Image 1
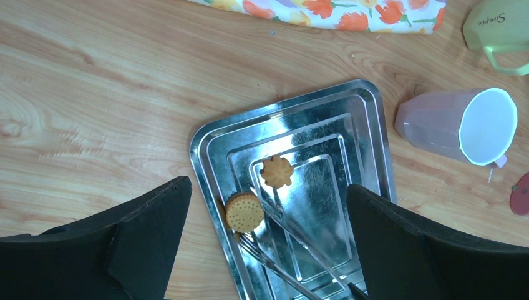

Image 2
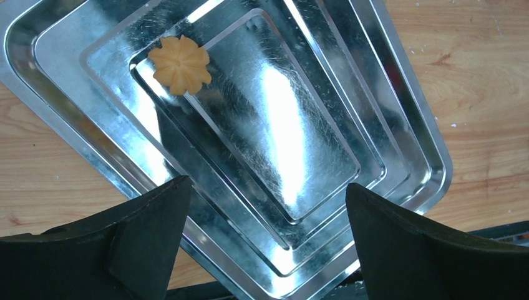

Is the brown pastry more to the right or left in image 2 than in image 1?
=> Left
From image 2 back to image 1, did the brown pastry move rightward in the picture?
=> Yes
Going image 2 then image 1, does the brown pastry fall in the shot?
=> Yes
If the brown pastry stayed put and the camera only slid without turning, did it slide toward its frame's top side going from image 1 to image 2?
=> No
